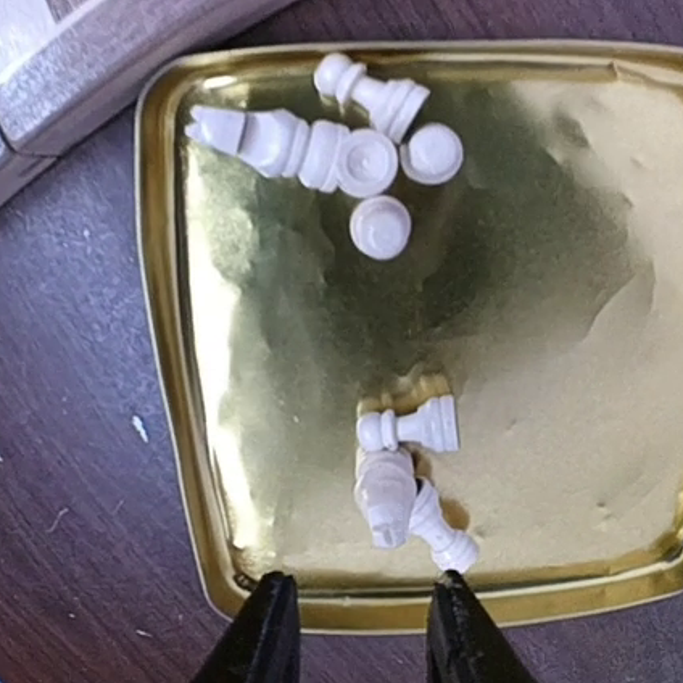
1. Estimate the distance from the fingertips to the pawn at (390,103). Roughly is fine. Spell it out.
one hundred seven millimetres
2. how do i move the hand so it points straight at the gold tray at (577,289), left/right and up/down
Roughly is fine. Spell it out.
right by sixty-one millimetres, up by thirty-two millimetres
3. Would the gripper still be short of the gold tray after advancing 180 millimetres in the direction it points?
no
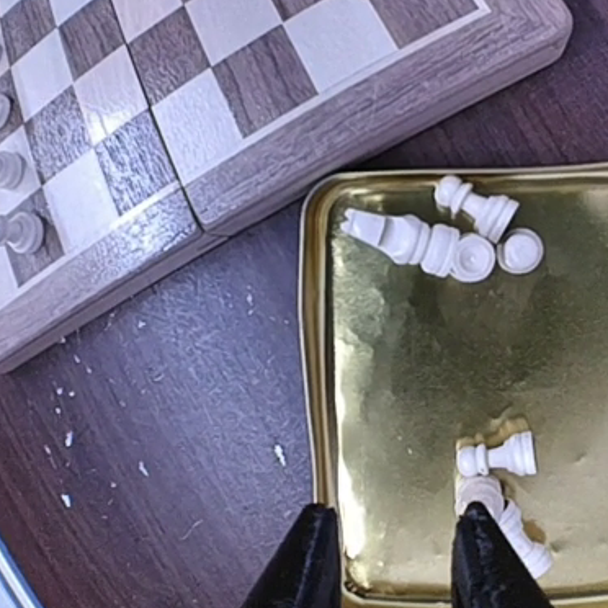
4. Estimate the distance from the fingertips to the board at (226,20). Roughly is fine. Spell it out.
one hundred seventy millimetres
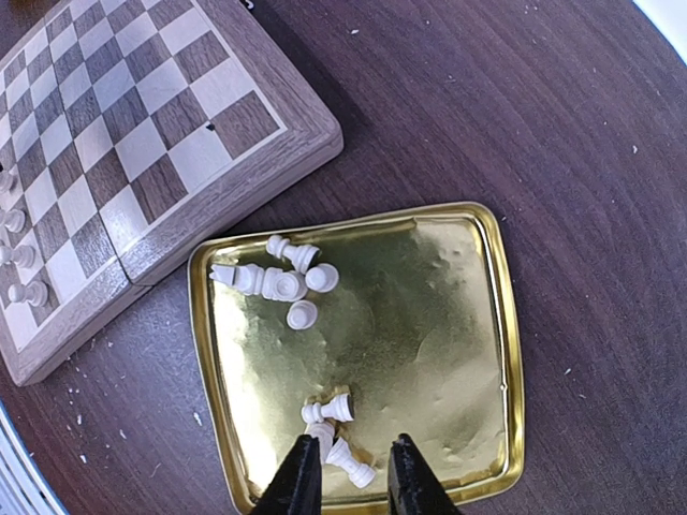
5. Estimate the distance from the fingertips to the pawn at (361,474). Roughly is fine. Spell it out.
one hundred ten millimetres
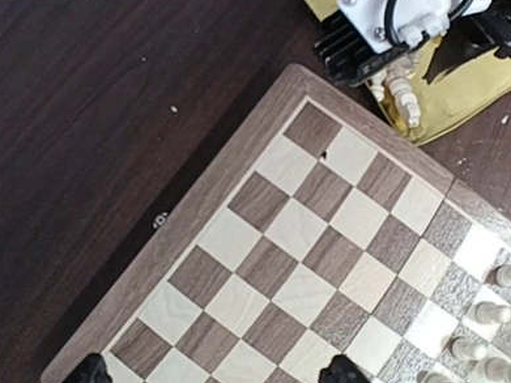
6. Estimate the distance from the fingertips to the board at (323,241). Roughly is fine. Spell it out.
one hundred ninety-one millimetres
